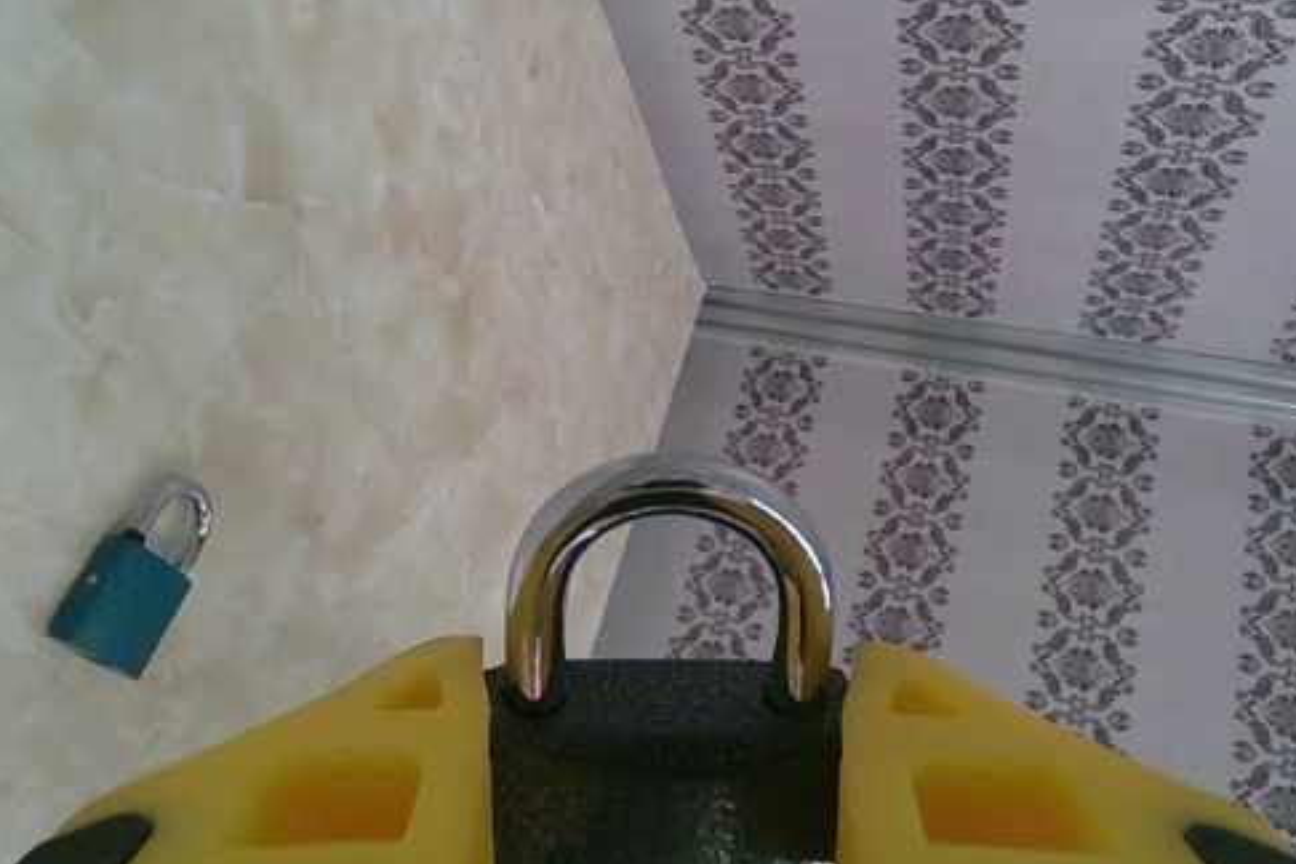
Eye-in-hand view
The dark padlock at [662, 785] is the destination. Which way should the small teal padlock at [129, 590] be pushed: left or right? right
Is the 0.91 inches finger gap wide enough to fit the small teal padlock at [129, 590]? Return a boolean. false
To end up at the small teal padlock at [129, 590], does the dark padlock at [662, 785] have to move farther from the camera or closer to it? farther
